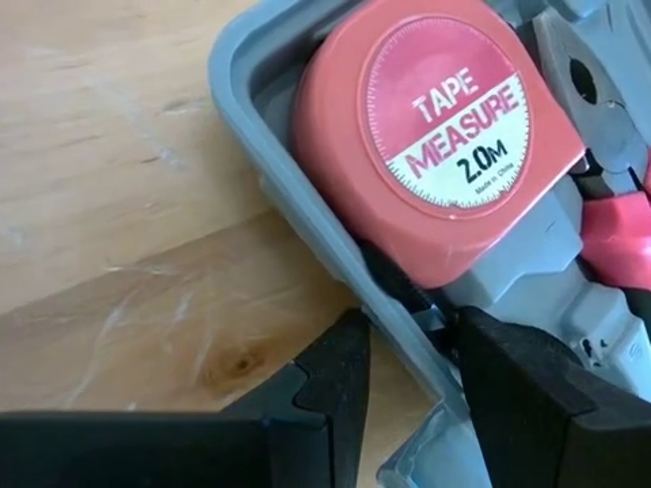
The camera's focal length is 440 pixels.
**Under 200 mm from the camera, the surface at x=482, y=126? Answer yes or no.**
yes

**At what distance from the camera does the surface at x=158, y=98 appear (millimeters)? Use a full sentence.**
The camera sees the surface at x=158, y=98 at a depth of 100 mm.

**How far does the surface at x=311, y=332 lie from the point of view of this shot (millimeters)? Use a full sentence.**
The surface at x=311, y=332 sits 110 mm from the camera.

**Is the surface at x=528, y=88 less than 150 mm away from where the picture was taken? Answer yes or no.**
yes

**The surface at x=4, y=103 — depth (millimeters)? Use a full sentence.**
From the viewpoint of this photo, the surface at x=4, y=103 is 91 mm away.

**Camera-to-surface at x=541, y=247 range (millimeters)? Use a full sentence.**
The scene depth at the surface at x=541, y=247 is 107 mm.

